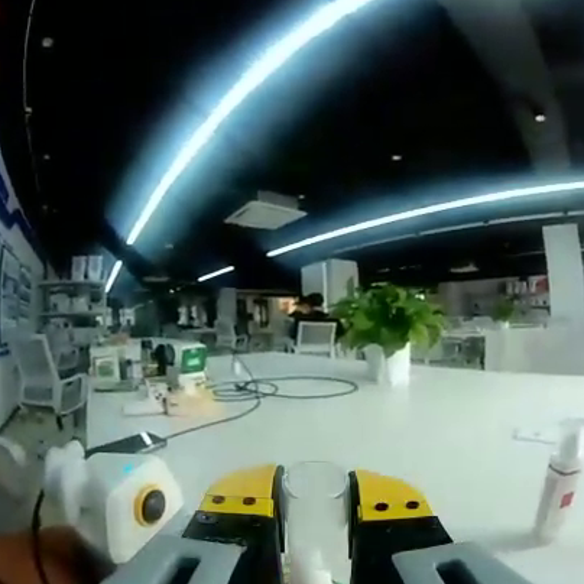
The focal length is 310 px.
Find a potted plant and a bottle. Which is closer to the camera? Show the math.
Potted plant: pixel (386, 317), depth ≈ 84.8 cm
Bottle: pixel (563, 473), depth ≈ 17.4 cm
Comparison: 17.4 < 84.8
Closer to the camera: bottle
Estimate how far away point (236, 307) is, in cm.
495.4
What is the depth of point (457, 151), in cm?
243.2
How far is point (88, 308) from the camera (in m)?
4.002
